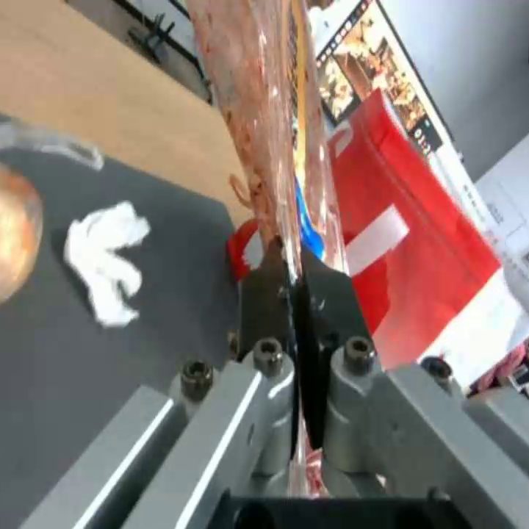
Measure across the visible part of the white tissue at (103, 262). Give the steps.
Actual size ≈ 12.1 cm
Edge pixels: (96, 318), (111, 208)
Apparent size = sqrt((111 - 96)^2 + (318 - 208)^2) = 111 px
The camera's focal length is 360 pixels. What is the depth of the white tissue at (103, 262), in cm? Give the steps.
Depth = focal length * actual size / apparent size = 360 * 12.1 / 111 = 39.2 cm
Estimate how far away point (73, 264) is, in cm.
32.8
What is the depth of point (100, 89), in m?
0.540
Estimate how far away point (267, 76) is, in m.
0.124
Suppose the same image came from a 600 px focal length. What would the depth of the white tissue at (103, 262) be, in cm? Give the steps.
Depth = focal length * actual size / apparent size = 600 * 12.1 / 111 = 65.4 cm
